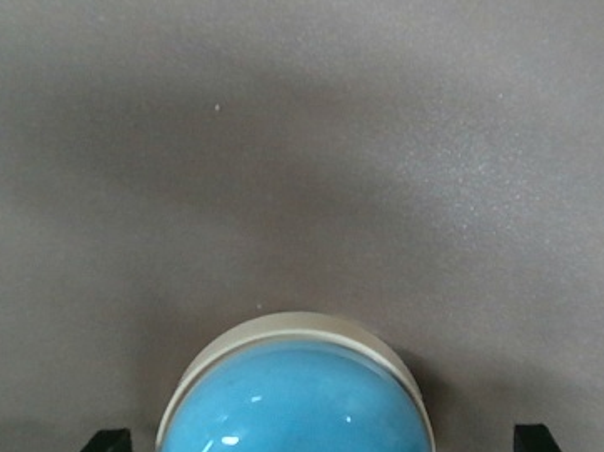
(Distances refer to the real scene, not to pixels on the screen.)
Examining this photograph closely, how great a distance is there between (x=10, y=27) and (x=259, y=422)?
0.331ft

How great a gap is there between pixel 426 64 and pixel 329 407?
78 mm

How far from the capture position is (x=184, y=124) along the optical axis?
14.8cm

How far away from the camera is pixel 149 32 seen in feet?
0.478

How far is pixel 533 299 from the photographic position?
0.150 m

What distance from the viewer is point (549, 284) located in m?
0.150

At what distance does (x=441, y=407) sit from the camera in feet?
0.509

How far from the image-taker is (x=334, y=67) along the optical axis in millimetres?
145

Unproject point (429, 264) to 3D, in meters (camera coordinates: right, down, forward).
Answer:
(0.030, 0.009, 0.150)

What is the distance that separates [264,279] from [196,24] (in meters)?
0.060

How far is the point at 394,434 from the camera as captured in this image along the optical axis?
12.9 cm

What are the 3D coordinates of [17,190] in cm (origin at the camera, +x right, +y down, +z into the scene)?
(-6.4, -0.8, 15.2)

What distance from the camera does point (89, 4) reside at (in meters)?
0.145

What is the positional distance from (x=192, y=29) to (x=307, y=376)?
0.261 feet

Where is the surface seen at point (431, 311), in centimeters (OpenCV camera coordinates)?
(3.1, 2.0, 15.2)

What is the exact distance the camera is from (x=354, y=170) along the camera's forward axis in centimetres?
14.8

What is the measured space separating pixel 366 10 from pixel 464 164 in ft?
0.136
